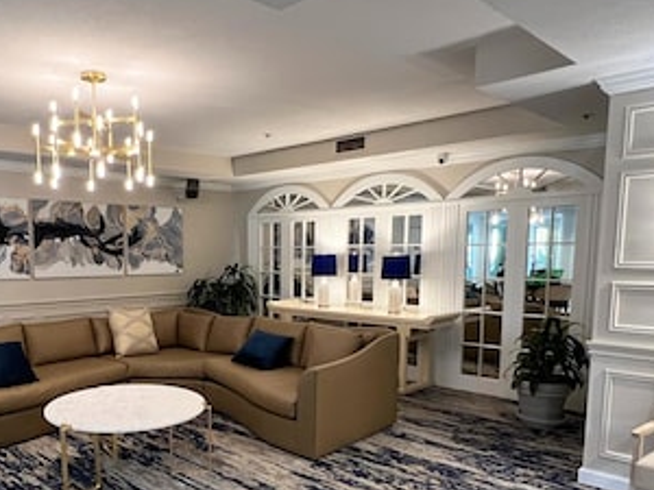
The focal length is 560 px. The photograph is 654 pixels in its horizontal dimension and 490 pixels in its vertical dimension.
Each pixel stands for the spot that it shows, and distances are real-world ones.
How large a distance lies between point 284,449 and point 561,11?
9.85ft

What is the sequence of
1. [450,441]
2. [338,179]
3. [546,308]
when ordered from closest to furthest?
[450,441]
[546,308]
[338,179]

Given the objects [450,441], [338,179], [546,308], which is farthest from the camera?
[338,179]

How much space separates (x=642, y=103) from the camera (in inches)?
141

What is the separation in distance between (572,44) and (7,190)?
4.93 m

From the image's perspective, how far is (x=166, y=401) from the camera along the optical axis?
3.44 meters

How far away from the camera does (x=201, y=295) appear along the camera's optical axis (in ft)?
23.2

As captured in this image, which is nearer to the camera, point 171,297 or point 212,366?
point 212,366

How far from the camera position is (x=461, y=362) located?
589 centimetres

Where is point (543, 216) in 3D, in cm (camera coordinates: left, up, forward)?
(-186, 19, 550)

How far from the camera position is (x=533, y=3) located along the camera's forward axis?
8.22ft

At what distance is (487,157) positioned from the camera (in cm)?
576

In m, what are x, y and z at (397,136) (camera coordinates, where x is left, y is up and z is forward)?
(-0.60, 0.98, 5.69)

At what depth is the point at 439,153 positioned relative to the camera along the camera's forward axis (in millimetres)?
5693

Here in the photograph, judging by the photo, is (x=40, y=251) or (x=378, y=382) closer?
(x=378, y=382)

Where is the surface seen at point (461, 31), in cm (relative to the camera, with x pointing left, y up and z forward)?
(-64, 107, 324)

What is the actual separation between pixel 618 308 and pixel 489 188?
234 centimetres

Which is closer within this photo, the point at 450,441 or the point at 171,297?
the point at 450,441

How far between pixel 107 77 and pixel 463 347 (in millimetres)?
4202

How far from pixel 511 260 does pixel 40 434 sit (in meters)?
4.44

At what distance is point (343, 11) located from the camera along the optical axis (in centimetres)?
288

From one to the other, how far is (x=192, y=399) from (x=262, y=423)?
0.75 metres

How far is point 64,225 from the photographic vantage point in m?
5.74
